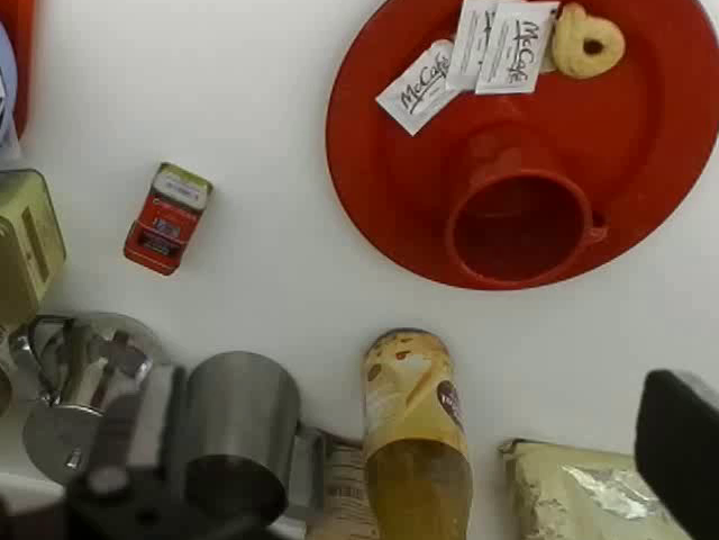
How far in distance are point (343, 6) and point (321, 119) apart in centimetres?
8.0

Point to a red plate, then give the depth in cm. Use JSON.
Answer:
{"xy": [667, 131], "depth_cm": 59.0}

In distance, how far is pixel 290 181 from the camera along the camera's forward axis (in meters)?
0.626

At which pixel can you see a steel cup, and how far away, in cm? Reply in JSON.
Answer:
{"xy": [240, 423], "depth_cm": 65.3}

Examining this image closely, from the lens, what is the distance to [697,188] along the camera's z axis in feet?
2.059

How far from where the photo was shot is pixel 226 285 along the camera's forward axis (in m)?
0.678

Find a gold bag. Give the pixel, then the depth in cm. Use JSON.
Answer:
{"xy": [600, 516], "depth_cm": 72.7}

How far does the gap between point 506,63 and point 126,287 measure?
1.142 feet

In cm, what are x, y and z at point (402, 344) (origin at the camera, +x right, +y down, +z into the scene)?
(3.3, 6.0, 66.7)

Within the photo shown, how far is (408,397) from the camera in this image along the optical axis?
1.997ft

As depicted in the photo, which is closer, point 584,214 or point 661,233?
point 584,214

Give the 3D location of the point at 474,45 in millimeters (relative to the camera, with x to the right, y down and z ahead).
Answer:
(72, -143, 550)

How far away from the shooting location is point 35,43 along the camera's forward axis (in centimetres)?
57.0

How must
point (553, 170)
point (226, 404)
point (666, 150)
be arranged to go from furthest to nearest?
point (226, 404)
point (666, 150)
point (553, 170)

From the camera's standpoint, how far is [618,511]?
73.3 cm

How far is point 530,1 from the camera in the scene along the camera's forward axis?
544 mm

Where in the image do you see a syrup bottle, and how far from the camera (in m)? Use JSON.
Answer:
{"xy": [415, 456], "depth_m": 0.572}

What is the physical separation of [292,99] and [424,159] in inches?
4.05

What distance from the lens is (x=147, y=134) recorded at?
1.988 ft

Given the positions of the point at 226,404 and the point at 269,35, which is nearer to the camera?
the point at 269,35

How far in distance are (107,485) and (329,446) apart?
2.157 ft
